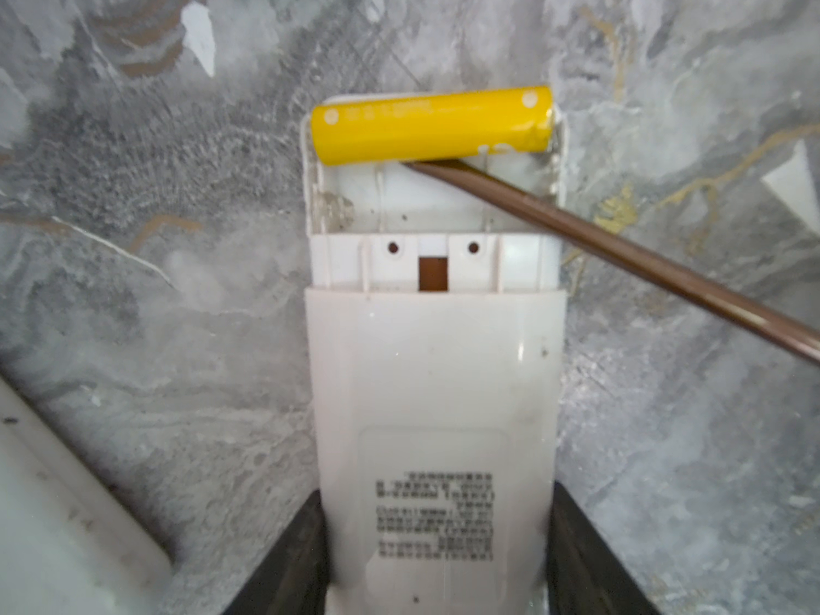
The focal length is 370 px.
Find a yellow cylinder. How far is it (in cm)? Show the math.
Position in the image: (425, 127)
Endpoints: (312, 136), (552, 117)
Apparent size = √((552 - 312)² + (136 - 117)²) = 241 px
Real size ≈ 4.4 cm
Depth = focal length · real size / apparent size = 370 · 4.4 / 241 = 6.8 cm
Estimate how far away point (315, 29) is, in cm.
7.7
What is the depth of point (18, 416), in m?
0.09
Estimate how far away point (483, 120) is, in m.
0.07
